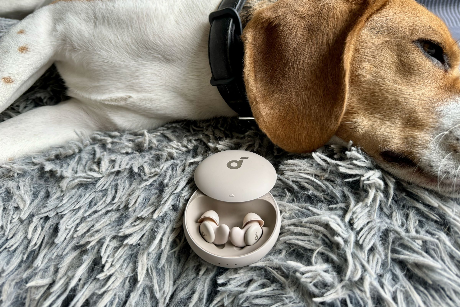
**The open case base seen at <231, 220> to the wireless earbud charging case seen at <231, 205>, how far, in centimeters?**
1.1 centimeters

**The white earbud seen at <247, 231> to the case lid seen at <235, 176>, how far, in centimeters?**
4.4 centimeters

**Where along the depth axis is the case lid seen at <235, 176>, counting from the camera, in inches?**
10.2 inches

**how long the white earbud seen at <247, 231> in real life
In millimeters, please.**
25 millimeters

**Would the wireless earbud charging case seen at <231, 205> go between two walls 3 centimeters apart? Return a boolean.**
false

